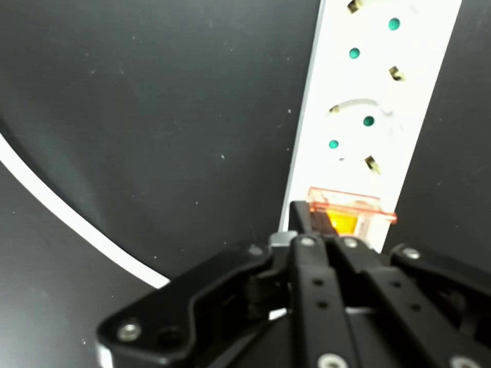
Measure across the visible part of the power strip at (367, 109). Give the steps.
Actual span ≈ 5.6 cm
Edge pixels: (305, 90), (421, 126)
Span in pixels = √((421 - 305)² + (126 - 90)²) = 121 px
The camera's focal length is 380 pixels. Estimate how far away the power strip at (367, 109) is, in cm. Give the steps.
Distance from the camera = focal length × actual span / span in pixels = 380 × 5.6 / 121 = 17.6 cm
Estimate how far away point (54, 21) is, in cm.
19.8
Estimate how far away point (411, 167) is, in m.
0.203
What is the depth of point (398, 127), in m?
0.175
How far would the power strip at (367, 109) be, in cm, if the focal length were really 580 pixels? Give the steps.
Distance from the camera = focal length × actual span / span in pixels = 580 × 5.6 / 121 = 26.8 cm
